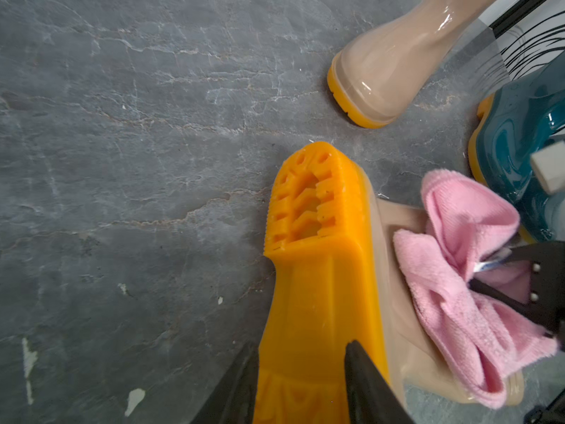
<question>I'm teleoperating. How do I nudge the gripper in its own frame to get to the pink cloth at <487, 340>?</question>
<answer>13.6 centimetres right, then 6.9 centimetres down, then 5.4 centimetres forward</answer>
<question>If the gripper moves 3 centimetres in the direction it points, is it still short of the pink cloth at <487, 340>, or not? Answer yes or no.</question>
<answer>yes</answer>
